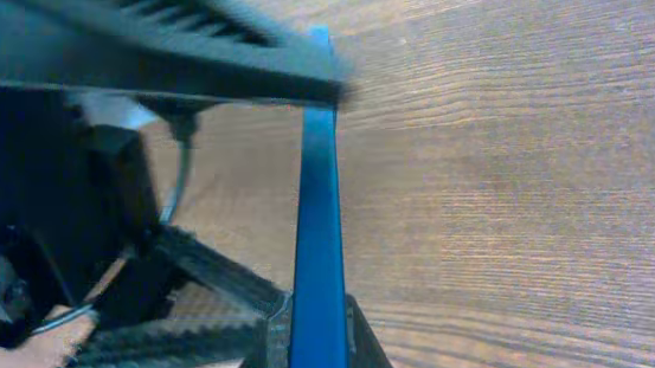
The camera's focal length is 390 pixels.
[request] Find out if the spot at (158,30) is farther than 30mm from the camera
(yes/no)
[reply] yes
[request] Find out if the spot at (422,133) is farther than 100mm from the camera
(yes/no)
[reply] yes
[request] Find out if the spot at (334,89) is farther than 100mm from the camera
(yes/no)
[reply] no
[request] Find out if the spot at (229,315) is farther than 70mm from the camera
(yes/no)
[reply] yes
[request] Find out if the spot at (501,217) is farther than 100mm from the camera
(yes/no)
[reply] yes
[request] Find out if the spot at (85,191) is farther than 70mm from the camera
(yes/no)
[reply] yes
